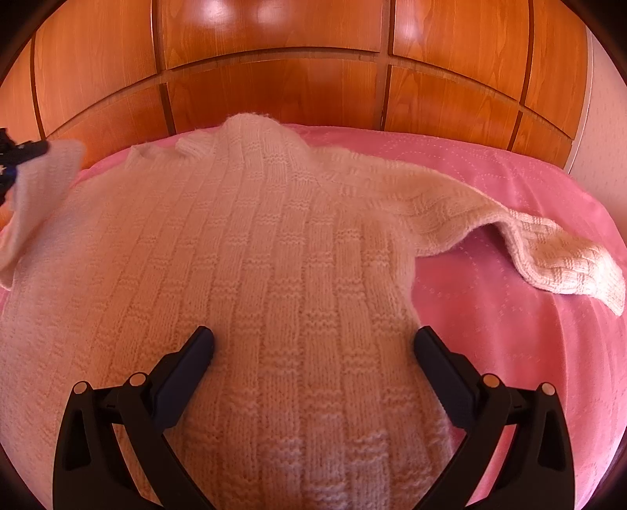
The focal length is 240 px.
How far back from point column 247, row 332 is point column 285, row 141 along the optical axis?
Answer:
9.9 centimeters
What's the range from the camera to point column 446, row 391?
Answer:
7.1 centimeters
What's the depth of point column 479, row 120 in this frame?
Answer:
36.8 centimeters
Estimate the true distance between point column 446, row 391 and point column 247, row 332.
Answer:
9.1 centimeters
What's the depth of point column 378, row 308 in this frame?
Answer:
11.7 centimeters
